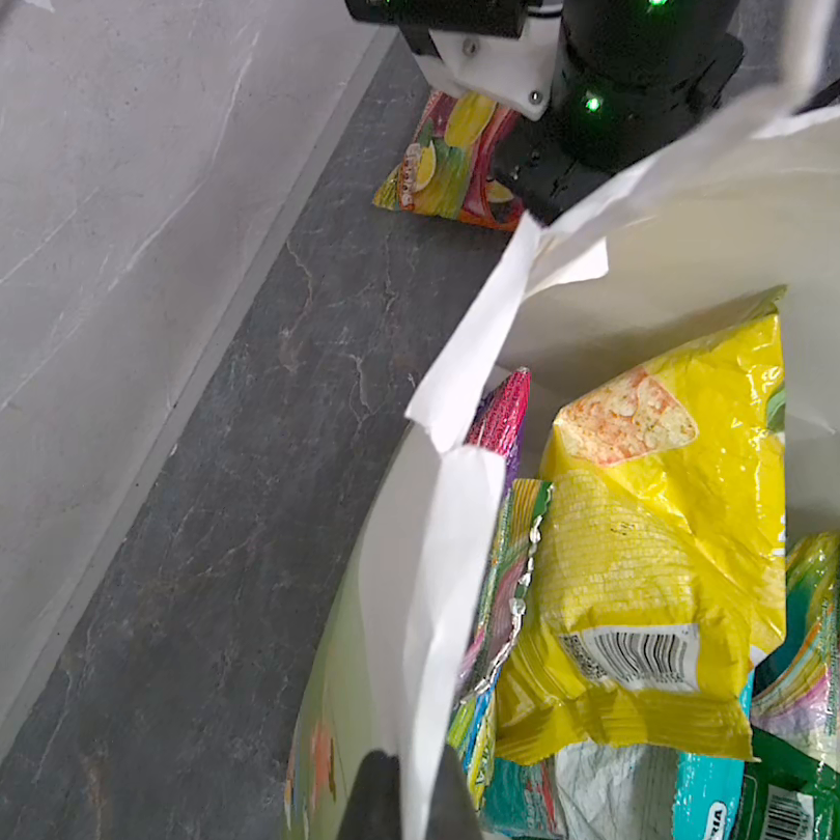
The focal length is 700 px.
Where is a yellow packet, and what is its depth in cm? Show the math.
Location: (656, 600)
Opposite edges: (543, 527), (784, 527)
Apparent span = 784 - 543 = 241 px
Physical span: about 5.8 cm
Depth = focal length * physical span / apparent span = 700 * 5.8 / 241 = 16.8 cm
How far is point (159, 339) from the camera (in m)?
0.493
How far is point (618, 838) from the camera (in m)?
0.215
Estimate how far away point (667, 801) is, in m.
0.206
